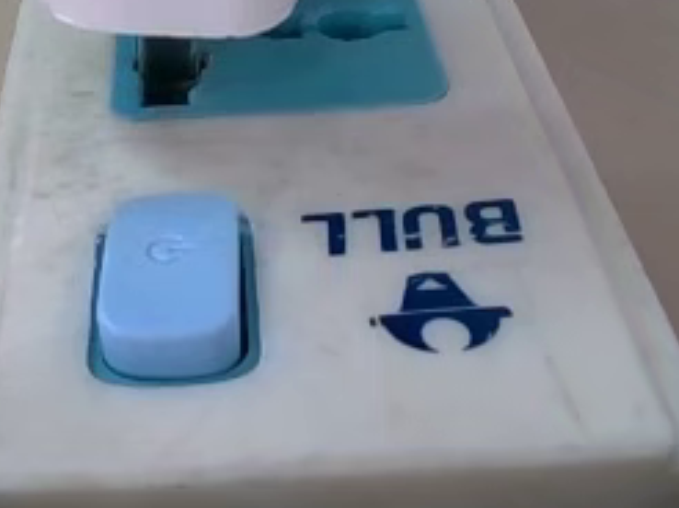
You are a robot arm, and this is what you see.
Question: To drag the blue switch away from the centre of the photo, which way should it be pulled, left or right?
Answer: left

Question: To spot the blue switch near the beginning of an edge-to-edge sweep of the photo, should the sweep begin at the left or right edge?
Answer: left

